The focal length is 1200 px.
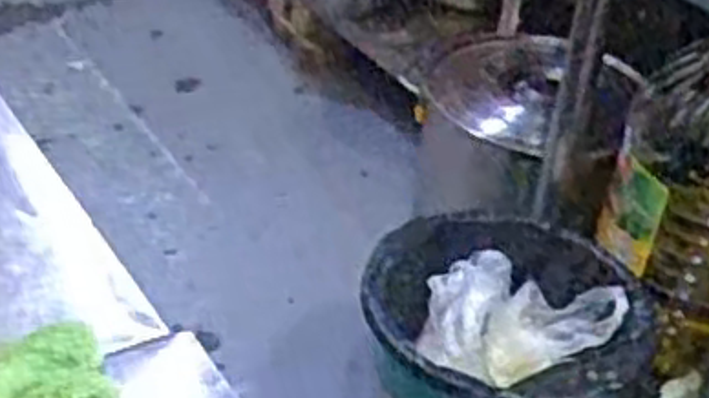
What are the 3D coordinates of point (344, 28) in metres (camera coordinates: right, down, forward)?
(-0.024, -0.403, 2.814)

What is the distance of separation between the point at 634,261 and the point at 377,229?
0.775 m

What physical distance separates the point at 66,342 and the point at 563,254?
1066 mm

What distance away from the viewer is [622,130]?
1666 mm

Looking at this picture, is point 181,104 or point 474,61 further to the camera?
point 181,104

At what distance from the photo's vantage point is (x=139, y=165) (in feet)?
7.545

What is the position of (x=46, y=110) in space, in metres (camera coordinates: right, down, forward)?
(-0.640, -0.184, 2.462)

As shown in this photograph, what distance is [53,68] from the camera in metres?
2.546

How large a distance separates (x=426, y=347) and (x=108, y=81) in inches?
51.11

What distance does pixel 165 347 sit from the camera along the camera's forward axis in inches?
26.70

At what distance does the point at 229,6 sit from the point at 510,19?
3.501 ft

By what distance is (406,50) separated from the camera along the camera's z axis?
2.889m

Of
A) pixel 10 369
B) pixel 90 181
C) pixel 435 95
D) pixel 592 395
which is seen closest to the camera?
pixel 10 369

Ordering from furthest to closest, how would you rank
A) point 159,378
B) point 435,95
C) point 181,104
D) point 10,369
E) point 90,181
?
1. point 181,104
2. point 90,181
3. point 435,95
4. point 159,378
5. point 10,369

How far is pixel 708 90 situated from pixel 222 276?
92.1 centimetres

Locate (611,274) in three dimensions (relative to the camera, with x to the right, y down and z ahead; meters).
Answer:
(0.339, 0.100, 1.592)

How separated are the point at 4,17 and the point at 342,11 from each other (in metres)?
0.763

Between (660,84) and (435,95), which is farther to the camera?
(435,95)

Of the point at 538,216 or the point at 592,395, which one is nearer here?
the point at 592,395

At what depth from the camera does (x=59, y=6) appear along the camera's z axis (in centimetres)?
276.2

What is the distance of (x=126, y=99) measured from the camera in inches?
100.24

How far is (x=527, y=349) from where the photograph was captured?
154.8 centimetres

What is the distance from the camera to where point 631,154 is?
165.5 cm
